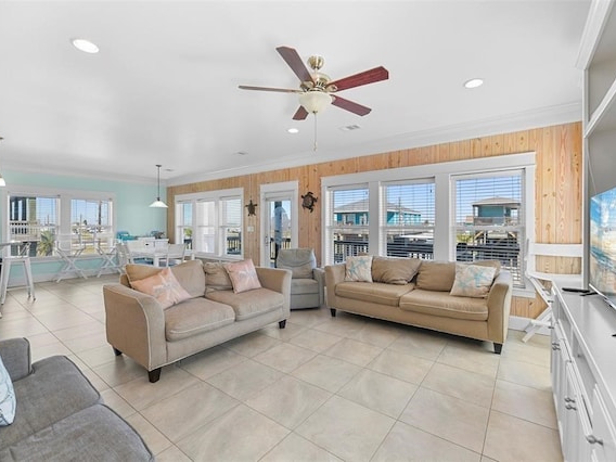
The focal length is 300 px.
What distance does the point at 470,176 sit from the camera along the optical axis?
3.87m

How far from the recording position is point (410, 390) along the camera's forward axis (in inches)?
88.8

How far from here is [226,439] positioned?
70.8 inches

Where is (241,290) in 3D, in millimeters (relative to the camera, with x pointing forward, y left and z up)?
(3450, 759, -677)

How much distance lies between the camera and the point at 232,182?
6938 millimetres

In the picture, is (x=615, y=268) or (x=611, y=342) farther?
(x=615, y=268)

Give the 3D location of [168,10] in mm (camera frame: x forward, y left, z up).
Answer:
(1832, 839, 1333)

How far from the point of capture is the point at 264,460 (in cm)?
164

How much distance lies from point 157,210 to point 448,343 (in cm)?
812

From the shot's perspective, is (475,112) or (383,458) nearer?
(383,458)

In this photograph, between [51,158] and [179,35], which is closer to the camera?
[179,35]

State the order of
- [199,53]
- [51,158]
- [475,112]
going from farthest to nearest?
[51,158]
[475,112]
[199,53]

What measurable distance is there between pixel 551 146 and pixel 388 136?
1931 mm

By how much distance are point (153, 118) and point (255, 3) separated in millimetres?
2487

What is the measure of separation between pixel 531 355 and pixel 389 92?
291 cm

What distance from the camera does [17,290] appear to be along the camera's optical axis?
592cm

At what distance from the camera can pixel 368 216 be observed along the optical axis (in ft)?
15.8

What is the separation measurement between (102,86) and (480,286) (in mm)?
4244

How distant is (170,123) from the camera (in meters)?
3.84

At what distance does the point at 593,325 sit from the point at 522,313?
263 cm

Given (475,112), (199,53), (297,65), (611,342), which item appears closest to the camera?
(611,342)

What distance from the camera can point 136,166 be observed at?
658cm

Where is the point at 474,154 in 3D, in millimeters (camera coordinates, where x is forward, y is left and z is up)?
(3803, -2166, 993)
